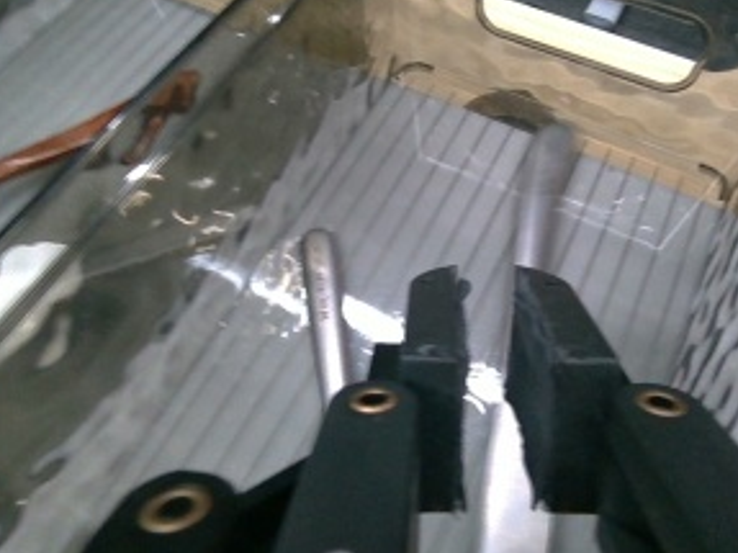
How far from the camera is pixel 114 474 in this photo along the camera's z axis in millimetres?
186

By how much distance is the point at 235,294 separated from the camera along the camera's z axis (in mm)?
207

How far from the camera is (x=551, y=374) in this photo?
71mm

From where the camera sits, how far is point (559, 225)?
20.8 cm

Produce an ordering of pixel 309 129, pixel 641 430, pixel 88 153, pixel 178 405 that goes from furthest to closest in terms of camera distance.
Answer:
pixel 309 129 → pixel 178 405 → pixel 88 153 → pixel 641 430

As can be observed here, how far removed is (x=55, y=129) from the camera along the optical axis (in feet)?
0.833

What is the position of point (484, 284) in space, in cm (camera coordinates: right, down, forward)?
(4.2, 0.3, 20.1)

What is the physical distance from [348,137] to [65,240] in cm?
12.0

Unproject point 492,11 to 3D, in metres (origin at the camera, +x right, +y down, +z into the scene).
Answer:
(0.047, -0.101, 0.208)

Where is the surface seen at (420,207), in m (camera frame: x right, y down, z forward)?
(0.021, -0.027, 0.218)

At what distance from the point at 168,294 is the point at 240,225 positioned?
0.035 meters

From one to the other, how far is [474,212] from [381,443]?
0.164m

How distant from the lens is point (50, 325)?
0.149 meters

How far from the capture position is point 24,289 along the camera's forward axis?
0.463 feet

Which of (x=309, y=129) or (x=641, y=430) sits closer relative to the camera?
(x=641, y=430)

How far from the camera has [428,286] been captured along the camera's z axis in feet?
0.284

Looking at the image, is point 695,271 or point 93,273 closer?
point 93,273

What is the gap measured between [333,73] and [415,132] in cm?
4.2

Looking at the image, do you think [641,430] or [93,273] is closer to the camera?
[641,430]

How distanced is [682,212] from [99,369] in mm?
209

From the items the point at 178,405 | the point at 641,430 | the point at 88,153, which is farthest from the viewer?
the point at 178,405

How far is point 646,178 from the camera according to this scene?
213 mm

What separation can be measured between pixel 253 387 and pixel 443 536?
0.078 meters
